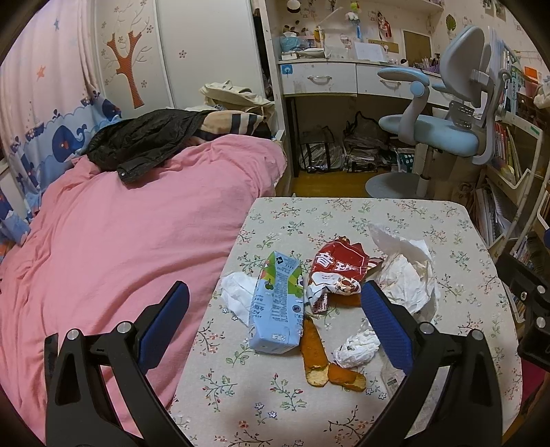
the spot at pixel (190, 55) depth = 869 mm
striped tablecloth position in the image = Not in view
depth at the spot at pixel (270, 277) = 256 mm
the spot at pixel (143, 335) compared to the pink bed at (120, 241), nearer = The spot at pixel (143, 335)
